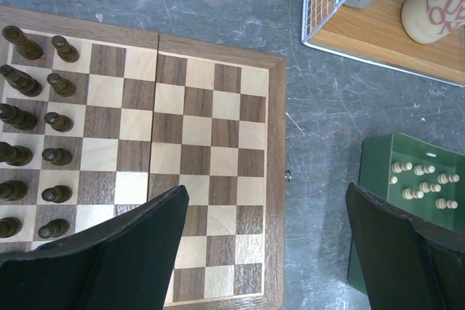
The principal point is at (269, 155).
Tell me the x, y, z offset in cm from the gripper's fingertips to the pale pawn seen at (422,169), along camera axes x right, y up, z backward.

(23.0, -0.2, -26.6)

